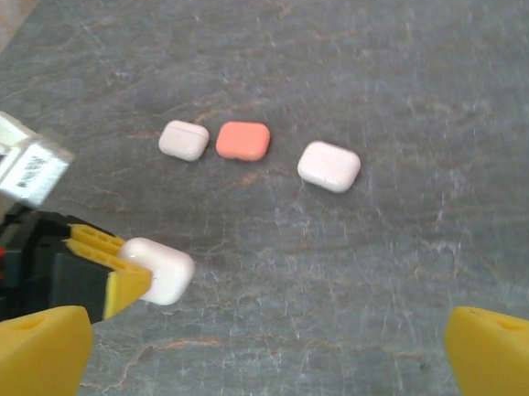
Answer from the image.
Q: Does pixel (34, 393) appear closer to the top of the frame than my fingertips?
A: No.
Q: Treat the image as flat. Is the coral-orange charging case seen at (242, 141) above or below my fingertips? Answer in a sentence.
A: In the image, the coral-orange charging case seen at (242, 141) is above the fingertips.
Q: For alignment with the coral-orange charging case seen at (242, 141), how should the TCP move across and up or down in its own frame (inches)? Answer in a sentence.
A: Move the gripper 1.0 inches to the left and 2.1 inches down.
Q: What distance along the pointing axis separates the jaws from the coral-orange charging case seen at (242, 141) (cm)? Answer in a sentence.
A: Moving straight along its axis, the tool tip reaches the level of the coral-orange charging case seen at (242, 141) after 30.9 centimeters.
